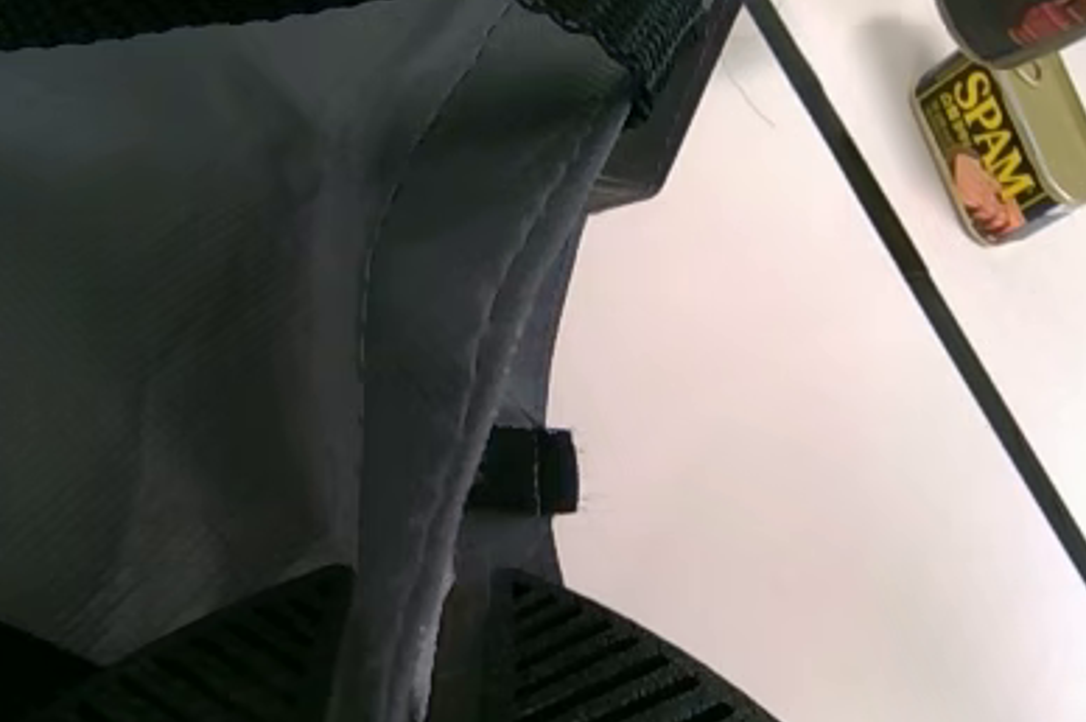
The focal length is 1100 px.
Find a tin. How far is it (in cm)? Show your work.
Location: (1011, 138)
Edge pixels: (938, 169), (1081, 104)
Size in pixels = sqrt((1081 - 938)^2 + (169 - 104)^2) = 157 px
Physical size: about 6.6 cm
Distance from the camera = focal length * physical size / size in pixels = 1100 * 6.6 / 157 = 46.2 cm
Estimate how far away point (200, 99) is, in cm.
23.1
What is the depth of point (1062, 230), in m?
0.533
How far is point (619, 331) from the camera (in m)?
0.378
